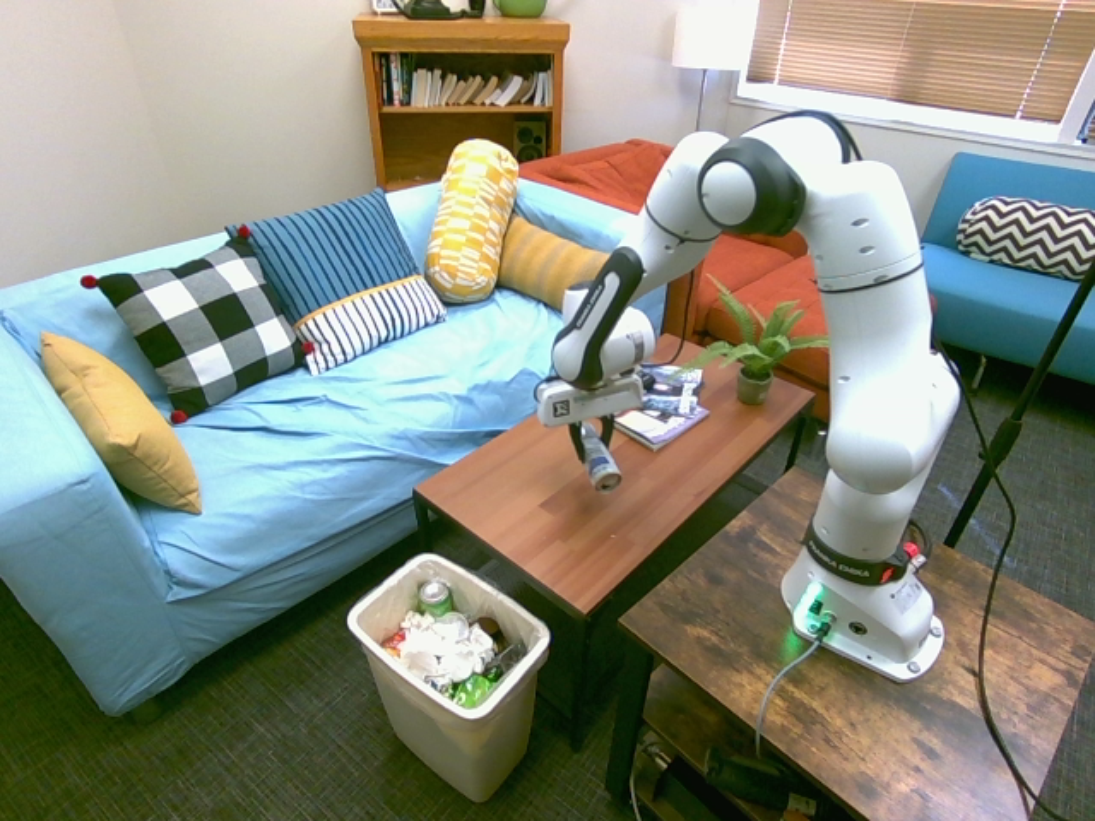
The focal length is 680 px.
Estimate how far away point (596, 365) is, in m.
1.000
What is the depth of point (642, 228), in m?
0.901
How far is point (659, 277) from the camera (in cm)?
90.9
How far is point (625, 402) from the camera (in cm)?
123.6
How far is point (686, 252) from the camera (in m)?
0.888
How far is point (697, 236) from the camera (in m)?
0.871
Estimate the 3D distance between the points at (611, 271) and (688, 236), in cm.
11.3
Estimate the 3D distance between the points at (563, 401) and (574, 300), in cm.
19.0
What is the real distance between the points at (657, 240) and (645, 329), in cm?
20.2
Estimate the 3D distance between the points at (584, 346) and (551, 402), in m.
0.211
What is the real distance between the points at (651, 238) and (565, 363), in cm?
23.0
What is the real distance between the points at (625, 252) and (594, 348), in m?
0.149
